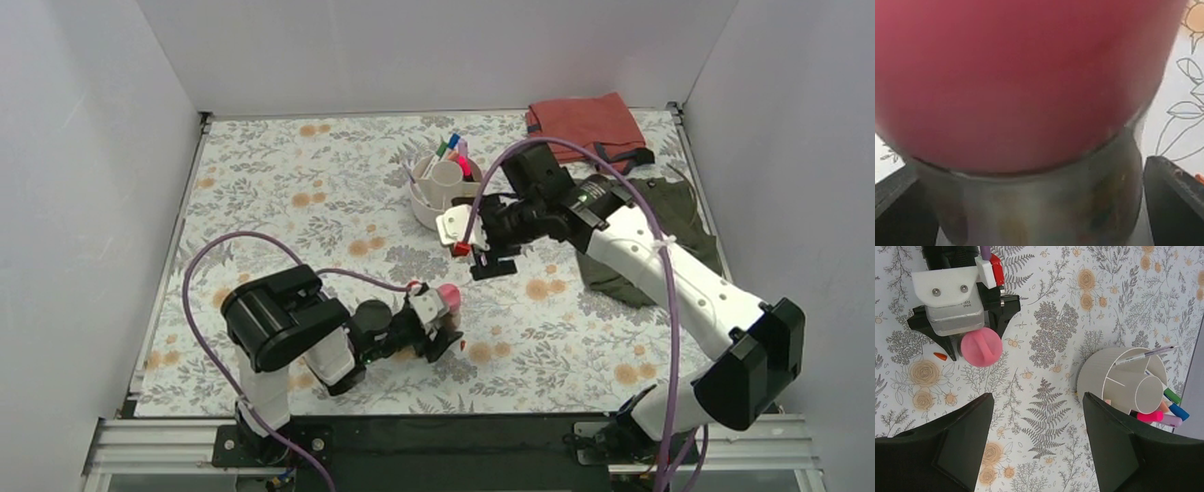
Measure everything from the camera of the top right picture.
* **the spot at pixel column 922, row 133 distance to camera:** 6.4cm
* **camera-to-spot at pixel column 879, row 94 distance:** 5.6cm
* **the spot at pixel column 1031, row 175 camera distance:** 7.6cm
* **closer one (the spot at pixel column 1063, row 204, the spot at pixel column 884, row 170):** the spot at pixel column 1063, row 204
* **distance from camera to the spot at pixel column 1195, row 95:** 16.4cm
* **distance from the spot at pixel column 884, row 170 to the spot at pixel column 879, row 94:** 11.0cm
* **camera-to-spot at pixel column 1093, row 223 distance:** 9.8cm
